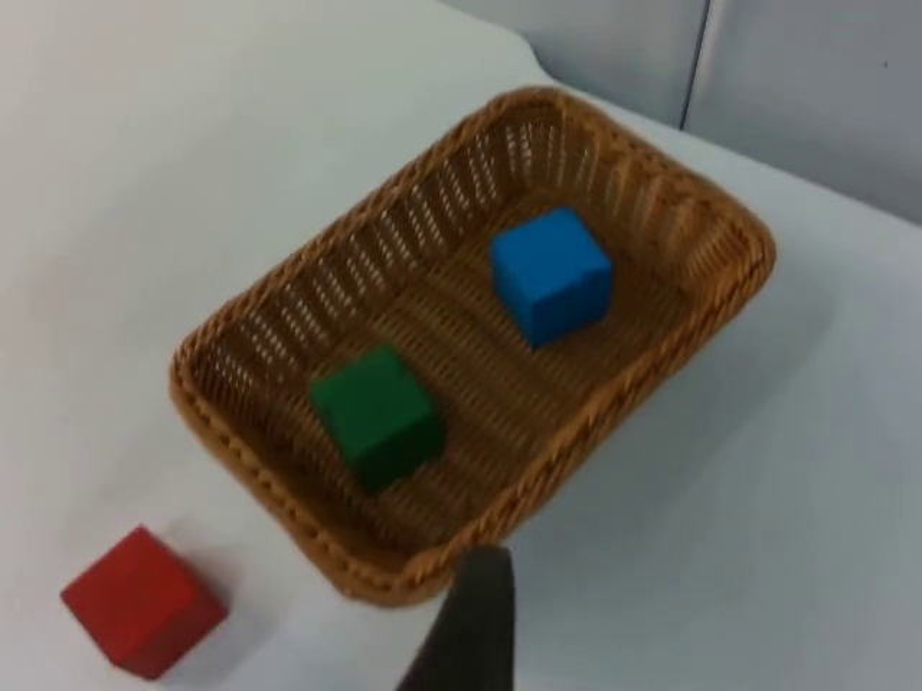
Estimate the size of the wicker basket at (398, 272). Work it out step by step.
True size ≈ 28.8 cm
Opposite edges: (268, 507), (663, 156)
Apparent size = √((663 - 268)² + (507 - 156)²) = 528 px
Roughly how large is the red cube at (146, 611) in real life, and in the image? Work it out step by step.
True size ≈ 6.3 cm
Opposite edges: (99, 558), (184, 653)
Apparent size = √((184 - 99)² + (653 - 558)²) = 127 px
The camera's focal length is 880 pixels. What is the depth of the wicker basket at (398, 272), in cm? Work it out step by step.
Distance from the camera = focal length × true size / apparent size = 880 × 28.8 / 528 = 48.0 cm
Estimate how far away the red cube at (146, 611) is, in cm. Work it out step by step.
Distance from the camera = focal length × true size / apparent size = 880 × 6.3 / 127 = 43.7 cm
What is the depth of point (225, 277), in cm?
56.1
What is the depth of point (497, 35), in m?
0.647
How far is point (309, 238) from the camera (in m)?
0.571
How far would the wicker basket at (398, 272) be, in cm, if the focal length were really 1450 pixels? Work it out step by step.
Distance from the camera = focal length × true size / apparent size = 1450 × 28.8 / 528 = 79.1 cm
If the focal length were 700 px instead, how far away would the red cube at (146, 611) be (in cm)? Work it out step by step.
Distance from the camera = focal length × true size / apparent size = 700 × 6.3 / 127 = 34.7 cm
